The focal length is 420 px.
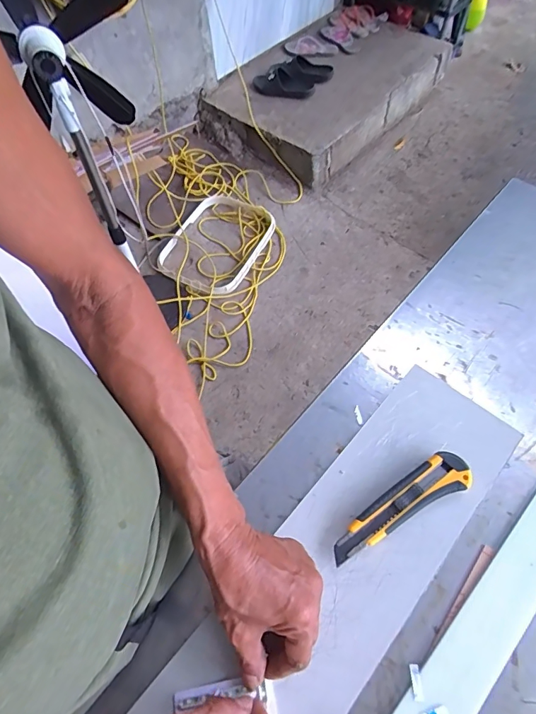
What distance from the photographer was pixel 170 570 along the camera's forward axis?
15.09 inches

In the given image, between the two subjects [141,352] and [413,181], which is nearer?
[141,352]

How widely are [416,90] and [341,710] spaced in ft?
8.03

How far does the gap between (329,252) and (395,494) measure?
1322mm

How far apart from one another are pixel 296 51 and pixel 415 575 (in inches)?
87.30

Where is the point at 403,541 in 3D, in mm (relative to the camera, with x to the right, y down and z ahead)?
(133, 182, 414)

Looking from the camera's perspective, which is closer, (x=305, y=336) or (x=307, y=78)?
(x=305, y=336)

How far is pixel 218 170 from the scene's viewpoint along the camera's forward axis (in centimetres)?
173.9

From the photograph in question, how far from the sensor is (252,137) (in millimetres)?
1772

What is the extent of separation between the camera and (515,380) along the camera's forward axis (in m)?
0.50

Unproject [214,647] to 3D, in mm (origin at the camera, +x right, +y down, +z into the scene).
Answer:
(-48, 262, 379)

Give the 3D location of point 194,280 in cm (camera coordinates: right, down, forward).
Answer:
(-26.8, -27.9, 152.8)

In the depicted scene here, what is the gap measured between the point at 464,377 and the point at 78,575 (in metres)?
0.45

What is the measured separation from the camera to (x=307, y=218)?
1.73m

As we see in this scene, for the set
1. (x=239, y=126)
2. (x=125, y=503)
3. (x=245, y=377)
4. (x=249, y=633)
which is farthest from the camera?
(x=239, y=126)

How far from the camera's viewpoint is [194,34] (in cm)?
160.5

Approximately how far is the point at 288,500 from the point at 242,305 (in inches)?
43.69

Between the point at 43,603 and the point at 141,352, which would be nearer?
the point at 43,603

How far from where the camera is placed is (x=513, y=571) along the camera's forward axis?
40.2 cm

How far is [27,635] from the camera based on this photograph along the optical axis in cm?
20.5

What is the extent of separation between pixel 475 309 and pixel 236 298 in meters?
1.04

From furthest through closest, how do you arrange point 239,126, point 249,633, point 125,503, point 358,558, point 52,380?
point 239,126 → point 358,558 → point 249,633 → point 125,503 → point 52,380

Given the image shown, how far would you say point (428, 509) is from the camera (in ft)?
1.38
